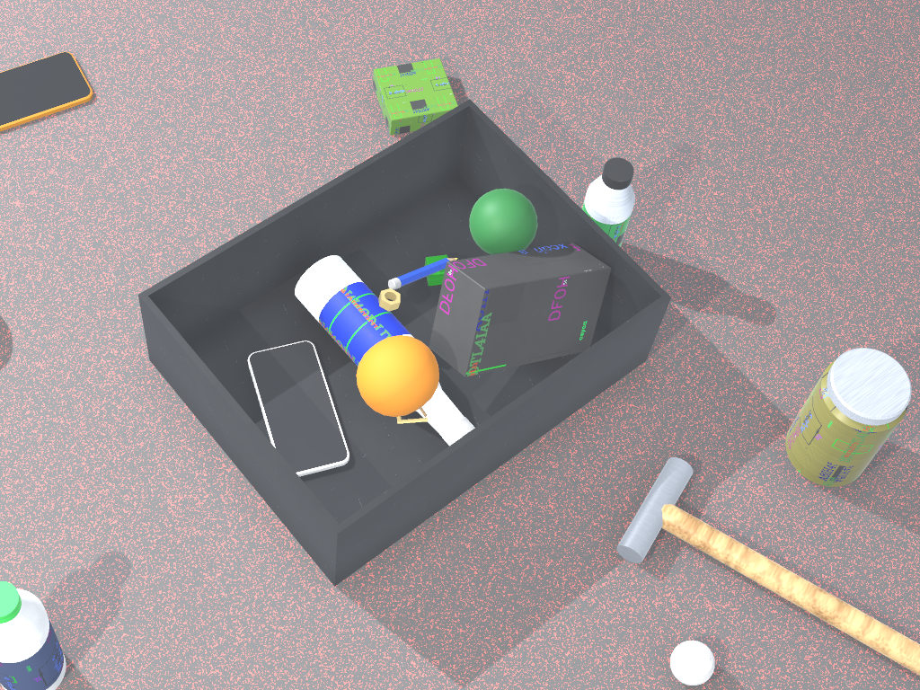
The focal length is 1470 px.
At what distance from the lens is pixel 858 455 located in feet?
4.540

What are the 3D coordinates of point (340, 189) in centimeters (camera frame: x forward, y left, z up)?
(144.6, 11.8, 15.3)

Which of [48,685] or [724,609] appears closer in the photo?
[48,685]

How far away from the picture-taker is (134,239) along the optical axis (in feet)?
4.998

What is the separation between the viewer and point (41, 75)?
63.48 inches

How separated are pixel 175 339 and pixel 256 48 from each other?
1.563 feet

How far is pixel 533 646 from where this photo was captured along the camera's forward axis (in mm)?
1337

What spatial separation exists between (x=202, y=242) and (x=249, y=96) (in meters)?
0.202

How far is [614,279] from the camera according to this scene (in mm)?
1455

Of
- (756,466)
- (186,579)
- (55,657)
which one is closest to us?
(55,657)

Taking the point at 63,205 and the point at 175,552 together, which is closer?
the point at 175,552

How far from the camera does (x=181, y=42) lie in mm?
1665

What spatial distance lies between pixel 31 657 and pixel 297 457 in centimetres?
31.9

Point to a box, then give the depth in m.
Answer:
(517, 307), 1.376 m

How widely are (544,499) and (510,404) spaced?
0.134 m

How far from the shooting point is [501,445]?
54.32 inches

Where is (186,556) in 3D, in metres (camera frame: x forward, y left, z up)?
(1.351, 0.251, -0.194)

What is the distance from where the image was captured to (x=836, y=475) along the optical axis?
1422 millimetres
